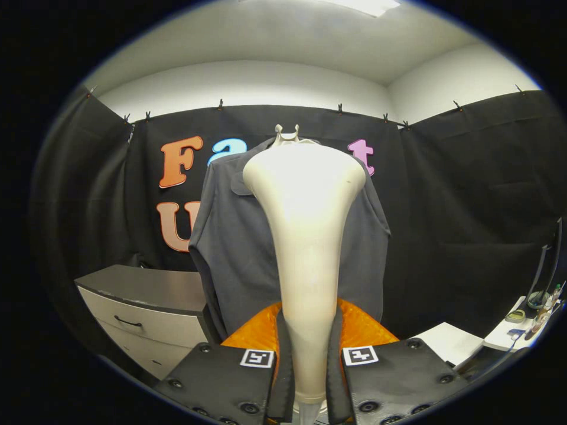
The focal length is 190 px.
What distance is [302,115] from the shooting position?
3.700 feet

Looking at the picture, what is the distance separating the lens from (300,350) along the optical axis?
91mm

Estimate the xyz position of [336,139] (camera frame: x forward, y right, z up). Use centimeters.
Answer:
(112.0, 32.6, 53.9)

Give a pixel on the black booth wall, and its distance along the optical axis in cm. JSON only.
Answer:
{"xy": [458, 189], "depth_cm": 80.1}

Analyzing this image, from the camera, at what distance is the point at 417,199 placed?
3.559ft

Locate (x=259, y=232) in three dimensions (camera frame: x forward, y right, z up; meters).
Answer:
(0.414, -0.052, -0.048)

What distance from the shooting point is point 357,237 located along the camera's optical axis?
0.429 metres

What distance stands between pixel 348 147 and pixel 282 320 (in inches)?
48.20

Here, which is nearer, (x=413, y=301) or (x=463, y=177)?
(x=463, y=177)

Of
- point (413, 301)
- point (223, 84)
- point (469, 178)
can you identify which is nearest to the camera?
point (469, 178)

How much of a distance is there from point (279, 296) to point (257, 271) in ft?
0.267

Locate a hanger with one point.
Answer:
(287, 137)

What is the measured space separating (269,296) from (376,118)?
4.895ft

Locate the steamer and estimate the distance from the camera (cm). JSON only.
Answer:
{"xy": [304, 236], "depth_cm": 11.2}

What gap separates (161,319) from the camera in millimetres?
331

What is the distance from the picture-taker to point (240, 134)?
109.4 cm

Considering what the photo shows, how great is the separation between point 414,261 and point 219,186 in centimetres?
130.0

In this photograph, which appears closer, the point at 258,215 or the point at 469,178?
the point at 258,215

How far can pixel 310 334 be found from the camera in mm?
95

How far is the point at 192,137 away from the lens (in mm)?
1044
